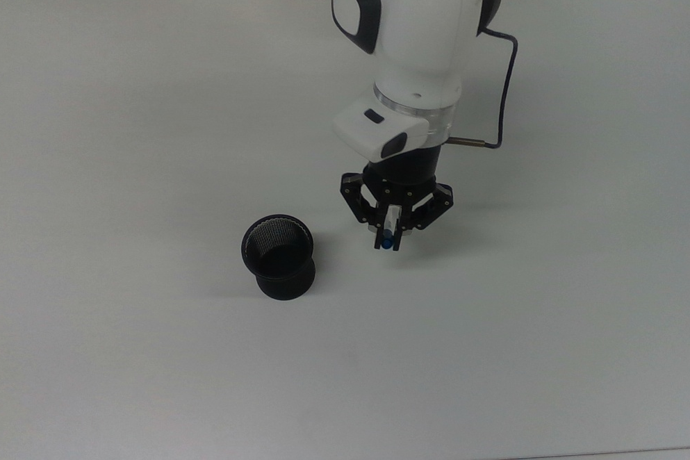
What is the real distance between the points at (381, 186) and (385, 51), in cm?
17.2
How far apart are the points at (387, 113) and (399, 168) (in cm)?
7.2
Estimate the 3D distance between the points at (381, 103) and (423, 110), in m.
0.044
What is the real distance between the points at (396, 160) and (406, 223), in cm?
11.6
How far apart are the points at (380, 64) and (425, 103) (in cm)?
6.1
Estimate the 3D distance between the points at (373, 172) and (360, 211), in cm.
5.9
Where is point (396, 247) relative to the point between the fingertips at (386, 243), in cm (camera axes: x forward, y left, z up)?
-1.2, -1.2, -0.4
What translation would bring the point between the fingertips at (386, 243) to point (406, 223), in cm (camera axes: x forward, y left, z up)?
-4.1, -2.4, 2.6
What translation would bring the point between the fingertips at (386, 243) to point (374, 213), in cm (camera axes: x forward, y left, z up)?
-3.8, 1.5, 3.8
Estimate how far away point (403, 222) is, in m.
0.736
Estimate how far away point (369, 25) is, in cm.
58.5
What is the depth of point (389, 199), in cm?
70.4
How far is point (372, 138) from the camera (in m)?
0.583
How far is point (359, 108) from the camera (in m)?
0.607
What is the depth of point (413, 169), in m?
0.649
